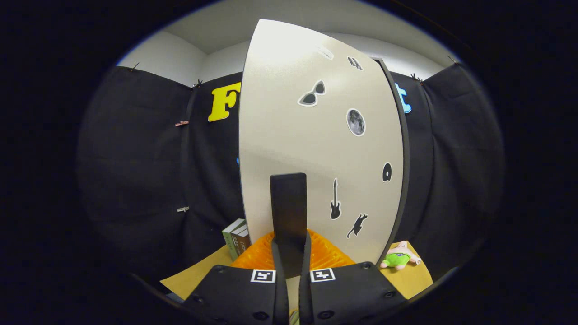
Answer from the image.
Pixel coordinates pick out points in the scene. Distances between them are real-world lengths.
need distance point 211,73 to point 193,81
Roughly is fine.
18 cm
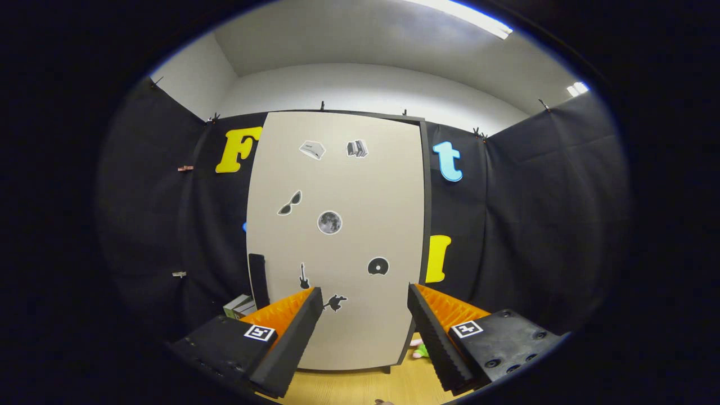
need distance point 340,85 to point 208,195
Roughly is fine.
120 cm
